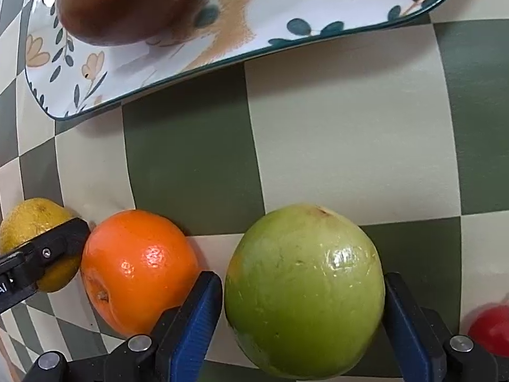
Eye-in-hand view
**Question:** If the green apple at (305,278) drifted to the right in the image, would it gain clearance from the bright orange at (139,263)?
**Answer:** yes

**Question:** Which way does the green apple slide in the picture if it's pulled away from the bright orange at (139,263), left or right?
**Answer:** right

